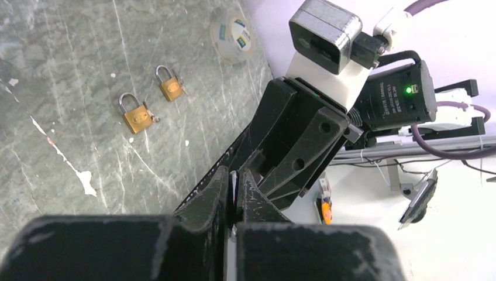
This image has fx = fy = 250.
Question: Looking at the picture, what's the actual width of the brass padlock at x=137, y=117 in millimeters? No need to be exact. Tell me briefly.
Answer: The brass padlock at x=137, y=117: about 36mm.

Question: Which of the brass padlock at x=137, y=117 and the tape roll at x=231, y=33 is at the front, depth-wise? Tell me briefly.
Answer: The brass padlock, by the look of it.

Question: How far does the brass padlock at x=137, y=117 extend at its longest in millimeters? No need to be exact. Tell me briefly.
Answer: I make the brass padlock at x=137, y=117 about 58mm.

